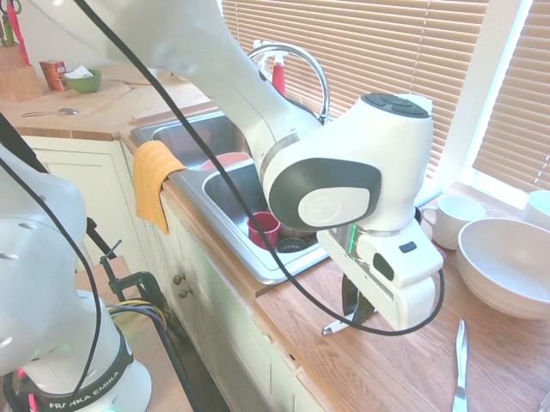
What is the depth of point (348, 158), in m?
0.315
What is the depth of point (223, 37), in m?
0.314
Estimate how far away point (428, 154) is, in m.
0.336
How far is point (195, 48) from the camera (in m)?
0.278
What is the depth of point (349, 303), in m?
0.510
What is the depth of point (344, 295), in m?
0.517
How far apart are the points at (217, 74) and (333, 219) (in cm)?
18.6
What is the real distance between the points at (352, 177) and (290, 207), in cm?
6.3
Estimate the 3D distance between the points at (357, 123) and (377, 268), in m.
0.163
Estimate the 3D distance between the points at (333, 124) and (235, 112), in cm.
11.4
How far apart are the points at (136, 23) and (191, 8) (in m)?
0.039
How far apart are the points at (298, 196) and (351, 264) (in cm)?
19.0
